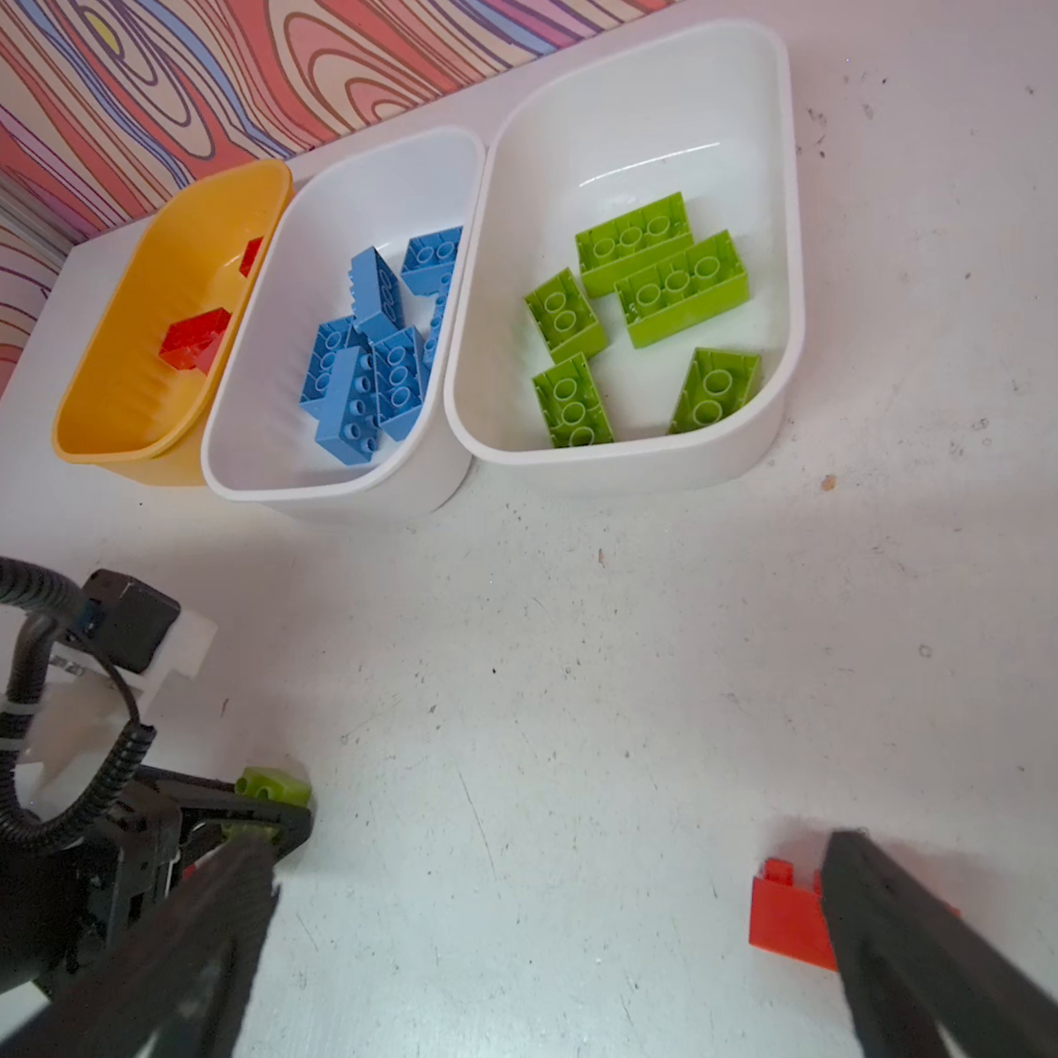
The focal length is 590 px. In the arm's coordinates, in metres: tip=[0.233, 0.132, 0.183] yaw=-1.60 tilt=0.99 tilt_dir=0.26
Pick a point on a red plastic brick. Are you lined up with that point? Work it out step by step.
Red plastic brick: pixel (787, 920)
Spot straight below the gripper: (704, 848)
Gap right in the image ~ 0.029 m
Gap up in the image ~ -0.019 m
Image right, in the arm's axes = (cos(yaw), sin(yaw)) = (cos(-1.60), sin(-1.60)) = (-0.029, -1.000)
Image up, in the arm's axes = (-sin(yaw), cos(yaw)) = (1.000, -0.029)
Move = gap right * image right + gap up * image up = 0.029 * (-0.029, -1.000) + (-0.019) * (1.000, -0.029) = (-0.020, -0.028) m
Target = tip + move = (0.233, 0.132) + (-0.020, -0.028) = (0.213, 0.104) m
Length of the move = sqrt((-0.020)**2 + (-0.028)**2) = 0.034 m
Lined up (within 0.02 m)? 0.034 >= 0.02, so no
